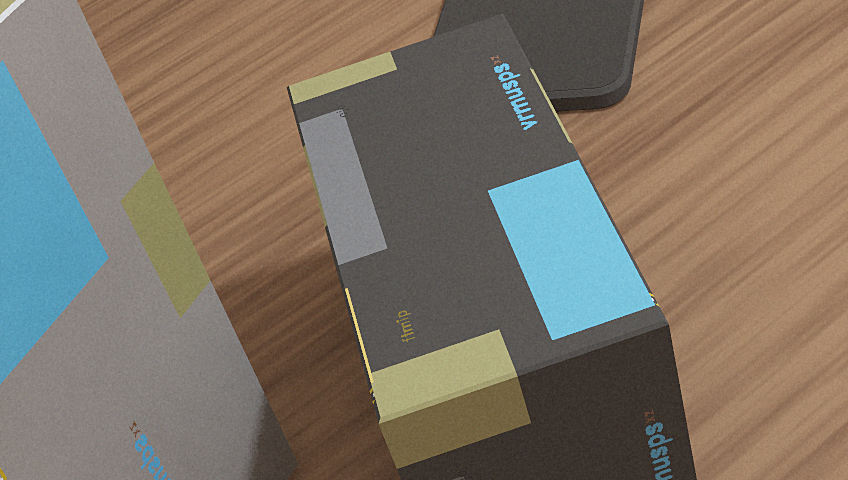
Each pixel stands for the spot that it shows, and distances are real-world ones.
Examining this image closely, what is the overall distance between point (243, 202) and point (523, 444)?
19.2 cm

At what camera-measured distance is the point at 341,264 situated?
32.4 cm

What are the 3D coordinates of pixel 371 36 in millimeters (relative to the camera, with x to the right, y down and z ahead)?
(-19, -75, 520)

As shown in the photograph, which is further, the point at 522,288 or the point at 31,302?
the point at 522,288

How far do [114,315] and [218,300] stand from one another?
0.036m

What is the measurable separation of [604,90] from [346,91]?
110 mm

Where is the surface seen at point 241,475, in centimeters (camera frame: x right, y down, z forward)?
(-4.6, 5.9, 35.3)

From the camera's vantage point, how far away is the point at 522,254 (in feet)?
1.022

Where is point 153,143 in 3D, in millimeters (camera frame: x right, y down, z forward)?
(-96, -34, 503)

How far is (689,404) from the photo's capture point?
35.9 centimetres

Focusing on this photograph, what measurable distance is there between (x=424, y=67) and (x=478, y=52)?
0.049 ft

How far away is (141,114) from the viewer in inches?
20.41

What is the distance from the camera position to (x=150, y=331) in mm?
314

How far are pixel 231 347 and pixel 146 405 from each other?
31 millimetres

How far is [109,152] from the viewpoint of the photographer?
29.3 centimetres

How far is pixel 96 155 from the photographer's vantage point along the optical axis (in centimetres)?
29.0

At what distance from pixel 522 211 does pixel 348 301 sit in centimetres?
4.5

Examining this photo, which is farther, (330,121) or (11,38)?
(330,121)

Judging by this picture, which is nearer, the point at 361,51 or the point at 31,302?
the point at 31,302

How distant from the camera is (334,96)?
0.373 m

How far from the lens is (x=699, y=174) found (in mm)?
422

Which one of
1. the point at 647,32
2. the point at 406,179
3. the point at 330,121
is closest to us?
the point at 406,179

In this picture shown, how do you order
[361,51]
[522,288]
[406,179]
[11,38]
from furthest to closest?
[361,51], [406,179], [522,288], [11,38]
